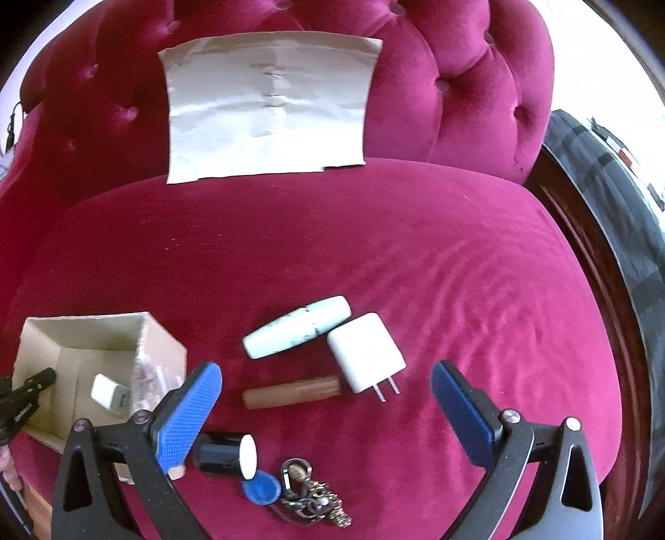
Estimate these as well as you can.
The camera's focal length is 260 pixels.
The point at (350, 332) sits 0.190 meters from the camera.
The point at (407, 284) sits 0.240 meters from the camera.
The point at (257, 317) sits 0.218 meters from the camera.
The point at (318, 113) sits 0.315 meters from the camera.
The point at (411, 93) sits 0.298 meters from the camera.
